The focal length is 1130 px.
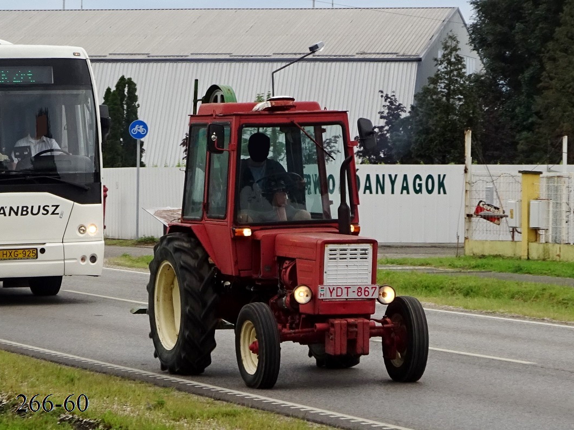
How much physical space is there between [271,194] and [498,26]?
4421 centimetres

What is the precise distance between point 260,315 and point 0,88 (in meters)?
8.33

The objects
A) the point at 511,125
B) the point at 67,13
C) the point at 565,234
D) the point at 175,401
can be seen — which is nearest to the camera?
the point at 175,401

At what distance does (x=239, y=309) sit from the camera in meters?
10.5

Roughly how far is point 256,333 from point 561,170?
66.1 feet

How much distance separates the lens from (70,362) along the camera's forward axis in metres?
11.0

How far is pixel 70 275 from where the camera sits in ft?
52.9

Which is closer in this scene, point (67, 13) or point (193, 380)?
point (193, 380)

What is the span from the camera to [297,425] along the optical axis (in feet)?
25.1

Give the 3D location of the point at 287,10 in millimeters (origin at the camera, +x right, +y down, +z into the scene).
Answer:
(46, -11484, 63469)

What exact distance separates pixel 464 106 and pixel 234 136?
29056 millimetres

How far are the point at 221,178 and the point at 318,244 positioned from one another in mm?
1510

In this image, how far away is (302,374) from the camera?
10.4m

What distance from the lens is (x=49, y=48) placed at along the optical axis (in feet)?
53.6

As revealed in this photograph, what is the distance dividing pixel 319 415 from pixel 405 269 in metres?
14.6

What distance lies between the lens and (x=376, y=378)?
33.0ft

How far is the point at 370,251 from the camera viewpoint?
9.23 metres

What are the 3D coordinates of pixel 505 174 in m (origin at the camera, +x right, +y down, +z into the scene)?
(4.94, -0.91, 25.57)

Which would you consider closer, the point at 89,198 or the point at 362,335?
the point at 362,335

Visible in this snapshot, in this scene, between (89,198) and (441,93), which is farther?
(441,93)

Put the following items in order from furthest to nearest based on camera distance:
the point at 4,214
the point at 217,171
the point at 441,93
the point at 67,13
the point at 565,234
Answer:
the point at 67,13
the point at 441,93
the point at 565,234
the point at 4,214
the point at 217,171

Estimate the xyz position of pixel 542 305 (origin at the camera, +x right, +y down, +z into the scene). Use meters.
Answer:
(3.92, 1.39, 17.33)

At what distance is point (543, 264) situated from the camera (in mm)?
22191
